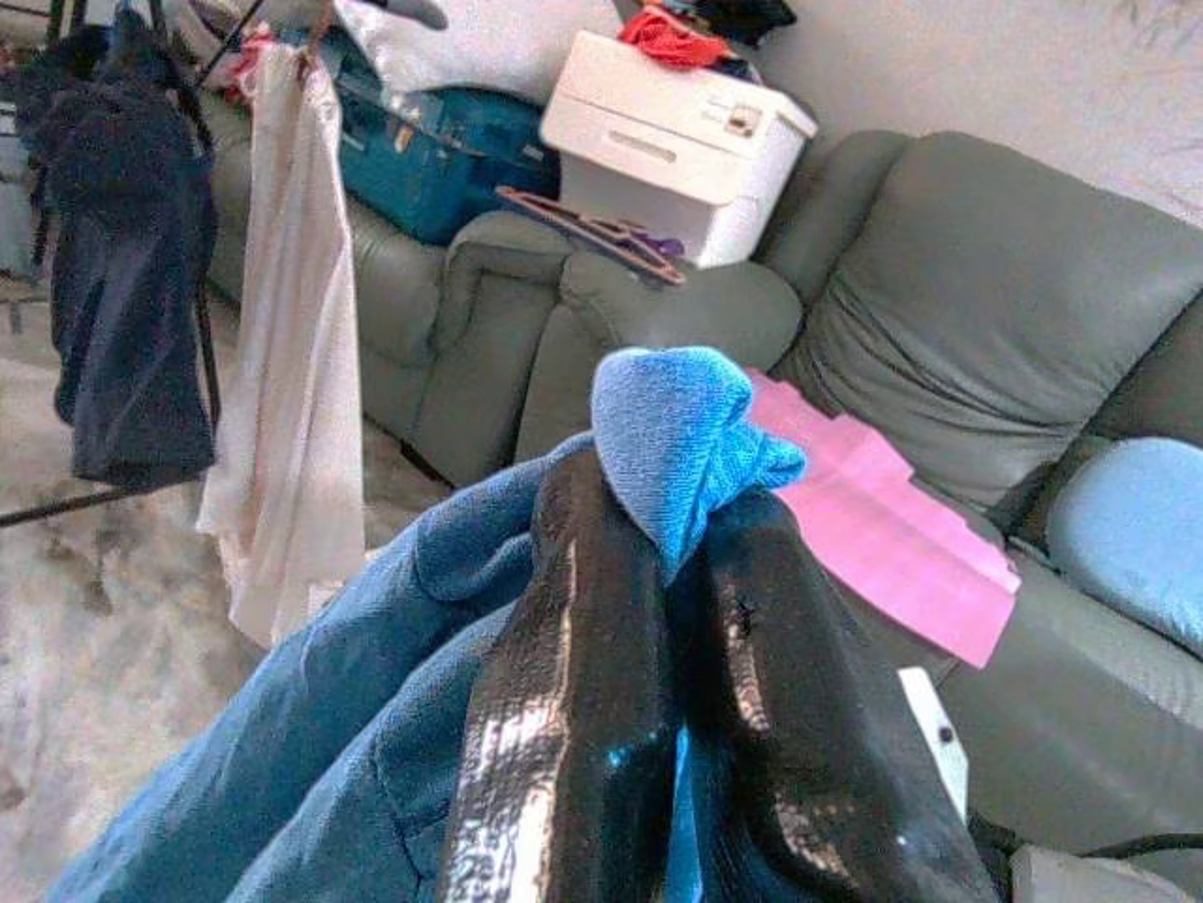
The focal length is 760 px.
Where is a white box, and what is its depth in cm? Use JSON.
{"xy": [677, 140], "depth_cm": 115.1}
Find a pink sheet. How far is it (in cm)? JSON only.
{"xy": [886, 527], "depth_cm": 103.8}
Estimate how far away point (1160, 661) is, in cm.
99.8
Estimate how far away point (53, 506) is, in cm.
108.6
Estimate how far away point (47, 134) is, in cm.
56.9
